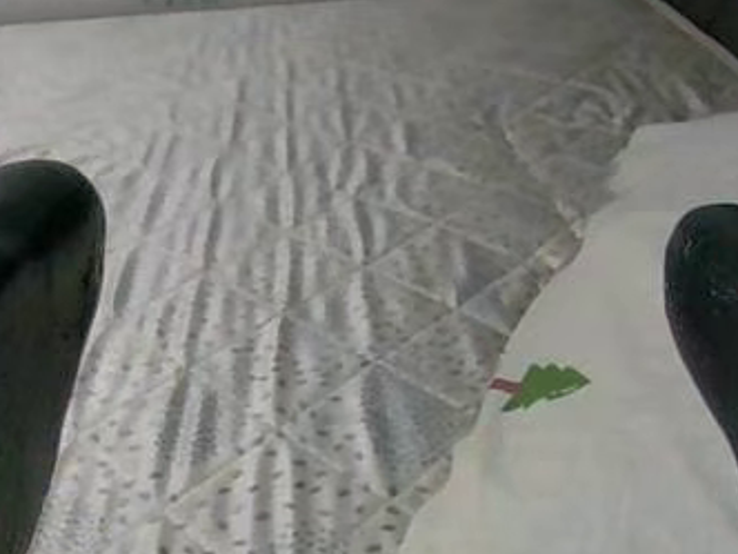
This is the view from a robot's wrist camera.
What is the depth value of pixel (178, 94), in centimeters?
~116.2 centimeters

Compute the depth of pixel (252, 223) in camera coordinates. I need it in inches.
~34.6 inches

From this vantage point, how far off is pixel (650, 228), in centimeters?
~55.6 centimeters

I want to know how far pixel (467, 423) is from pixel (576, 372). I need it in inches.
~7.0 inches

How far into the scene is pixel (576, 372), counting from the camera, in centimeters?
~48.0 centimeters

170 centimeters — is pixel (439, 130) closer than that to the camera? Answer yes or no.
Yes

